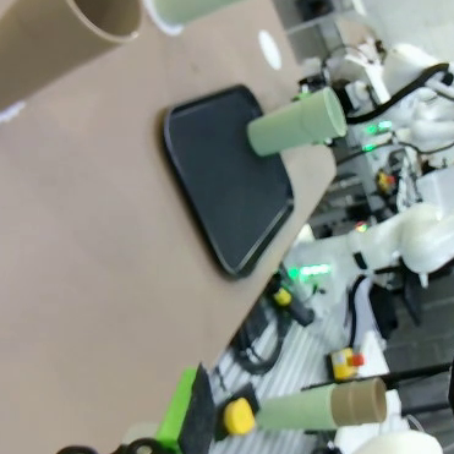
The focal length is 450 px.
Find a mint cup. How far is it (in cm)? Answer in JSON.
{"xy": [313, 119], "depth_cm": 73.6}
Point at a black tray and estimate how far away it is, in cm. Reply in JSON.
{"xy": [238, 192], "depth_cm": 70.3}
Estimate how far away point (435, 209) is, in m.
1.061
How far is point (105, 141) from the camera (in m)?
0.462
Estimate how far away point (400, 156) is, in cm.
294.5
